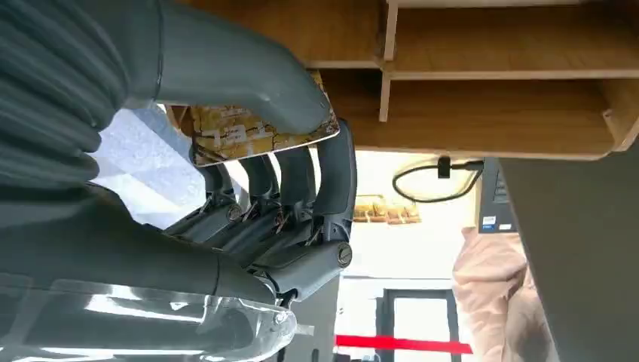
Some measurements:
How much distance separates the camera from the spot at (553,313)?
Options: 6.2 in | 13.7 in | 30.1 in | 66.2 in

6.2 in

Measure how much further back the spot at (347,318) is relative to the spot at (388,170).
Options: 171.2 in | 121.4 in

121.4 in

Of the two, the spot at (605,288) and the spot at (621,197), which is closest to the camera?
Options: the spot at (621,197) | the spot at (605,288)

the spot at (605,288)

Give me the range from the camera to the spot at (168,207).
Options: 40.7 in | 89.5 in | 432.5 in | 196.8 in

89.5 in

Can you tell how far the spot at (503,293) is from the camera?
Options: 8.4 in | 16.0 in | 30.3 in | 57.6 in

30.3 in

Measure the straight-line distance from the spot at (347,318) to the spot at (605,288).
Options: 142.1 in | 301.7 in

142.1 in

